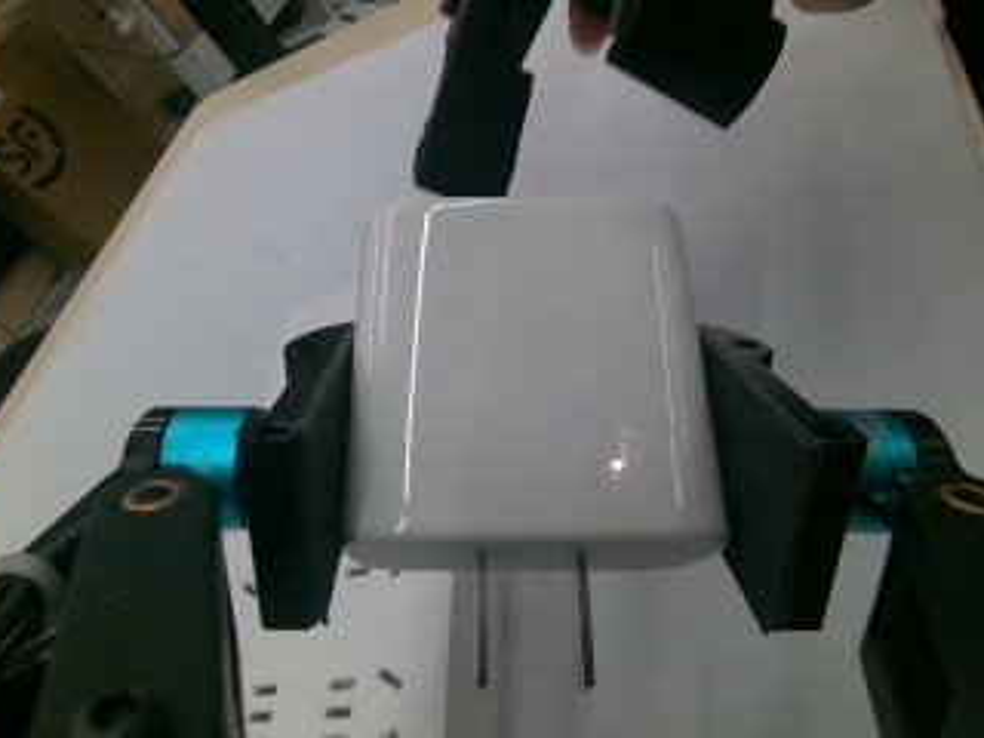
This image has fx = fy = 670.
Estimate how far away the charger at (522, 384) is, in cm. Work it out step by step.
Actual size ≈ 4.1 cm
Edges: (355, 384), (702, 384)
Apparent size = 702 - 355 = 347 px
Depth = focal length · actual size / apparent size = 670 · 4.1 / 347 = 7.9 cm
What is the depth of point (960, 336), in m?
0.174
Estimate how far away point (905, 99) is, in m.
0.227
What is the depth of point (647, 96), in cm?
29.5
